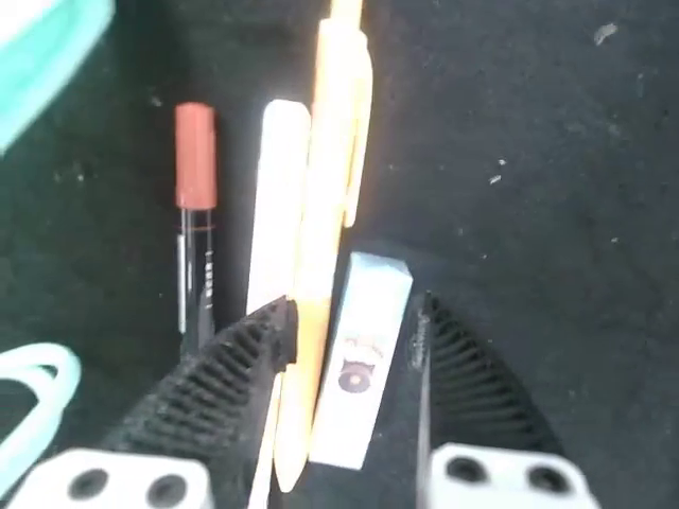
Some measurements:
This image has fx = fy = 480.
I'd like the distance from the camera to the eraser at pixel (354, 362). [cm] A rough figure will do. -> 13 cm
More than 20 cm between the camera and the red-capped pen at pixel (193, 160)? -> No
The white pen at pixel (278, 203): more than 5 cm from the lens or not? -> Yes
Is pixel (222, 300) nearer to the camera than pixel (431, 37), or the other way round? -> Pixel (431, 37)
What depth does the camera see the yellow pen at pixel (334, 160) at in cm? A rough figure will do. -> 12 cm
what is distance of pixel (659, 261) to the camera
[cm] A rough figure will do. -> 13 cm
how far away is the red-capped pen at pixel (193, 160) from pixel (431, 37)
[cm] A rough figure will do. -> 7 cm
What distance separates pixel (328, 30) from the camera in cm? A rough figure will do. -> 11 cm
